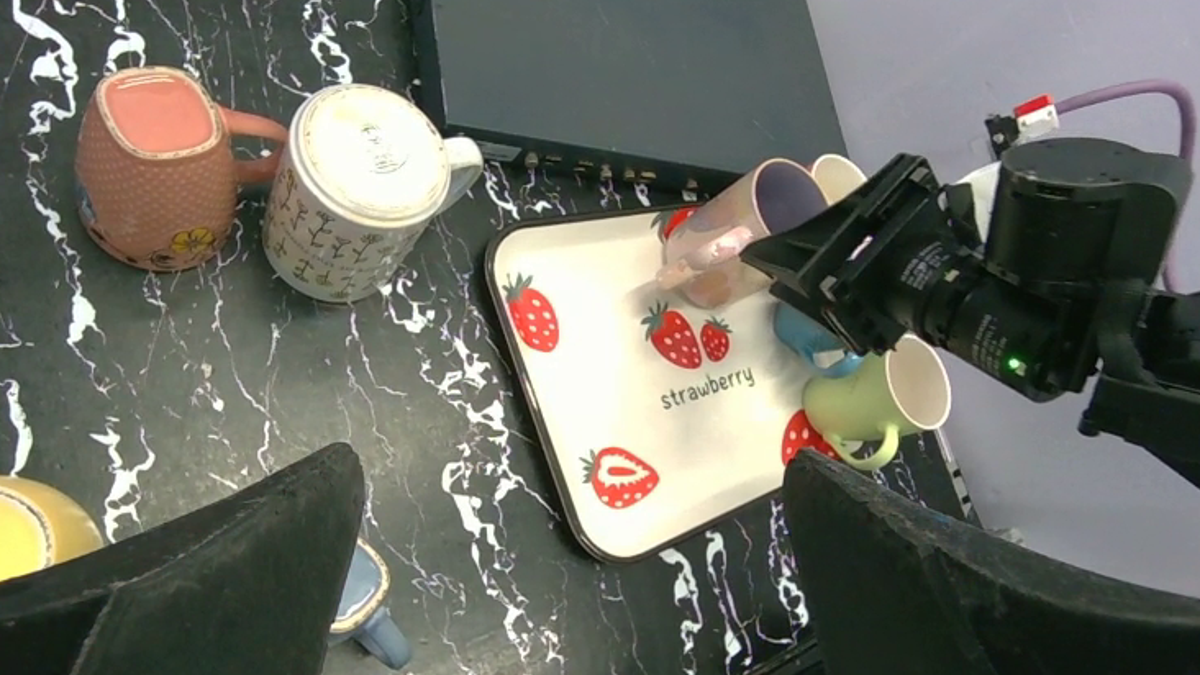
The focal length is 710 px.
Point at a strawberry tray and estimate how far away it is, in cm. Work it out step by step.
Position in the image: (659, 380)
Endpoints: (609, 216), (714, 521)
Apparent span = sqrt((714 - 609)^2 + (521 - 216)^2) = 323 px
True span ≈ 26.3 cm
Distance = focal length * true span / apparent span = 710 * 26.3 / 323 = 57.8 cm
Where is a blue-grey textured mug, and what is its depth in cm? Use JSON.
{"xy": [813, 348], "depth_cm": 62.6}
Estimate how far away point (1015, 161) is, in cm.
31.6
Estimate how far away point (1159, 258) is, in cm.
29.8
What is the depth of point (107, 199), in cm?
35.8
